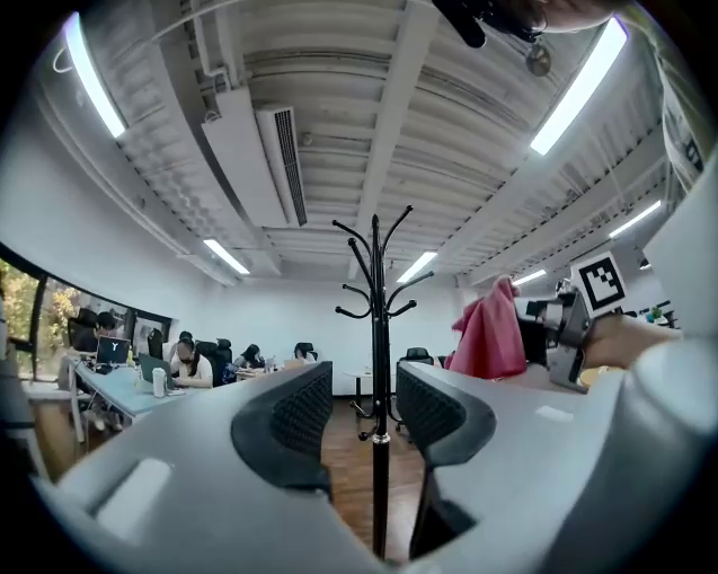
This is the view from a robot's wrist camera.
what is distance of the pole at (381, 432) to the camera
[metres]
Approximately 0.40 m.
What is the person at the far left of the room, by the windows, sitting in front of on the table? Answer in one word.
Laptop
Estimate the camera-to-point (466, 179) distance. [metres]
That's 1.56 m.
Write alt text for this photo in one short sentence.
A fisheye view of an office with a black coat rack in the middle, a pink cloth held by a gripper, and people working at desks.
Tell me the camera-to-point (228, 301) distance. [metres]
It's roughly 3.31 m from the lens.
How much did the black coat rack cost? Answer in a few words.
Can't tell from the photo.
